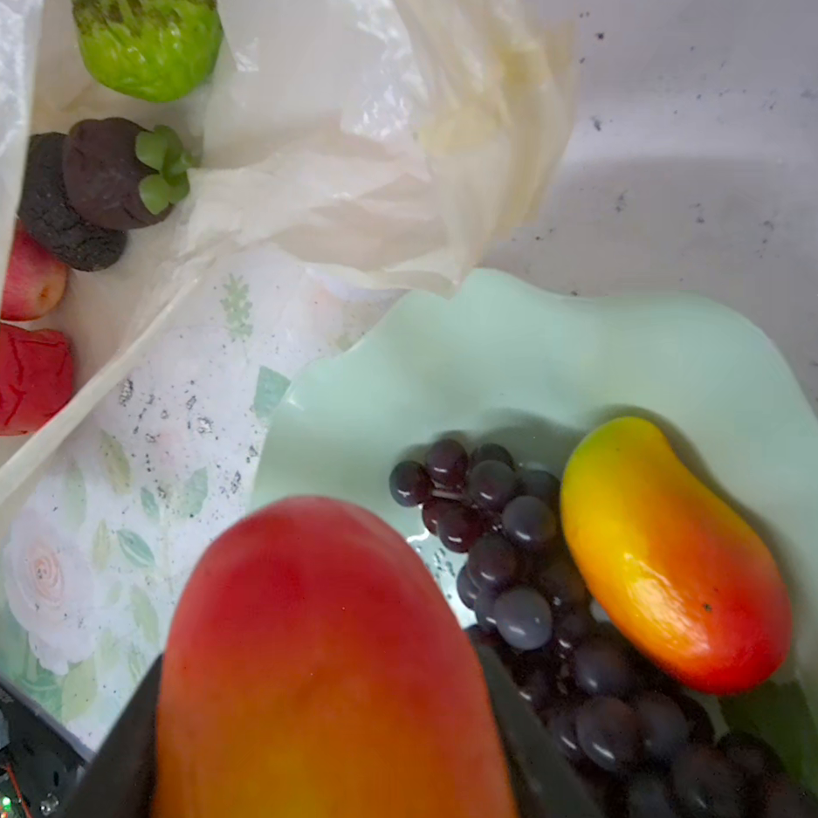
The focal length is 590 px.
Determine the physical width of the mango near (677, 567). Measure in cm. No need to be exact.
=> 5 cm
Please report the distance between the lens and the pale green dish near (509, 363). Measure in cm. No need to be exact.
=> 22 cm
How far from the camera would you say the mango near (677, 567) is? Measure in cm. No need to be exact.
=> 18 cm
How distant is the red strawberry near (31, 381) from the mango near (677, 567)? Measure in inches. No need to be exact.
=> 14 in
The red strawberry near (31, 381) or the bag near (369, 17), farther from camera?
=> the red strawberry
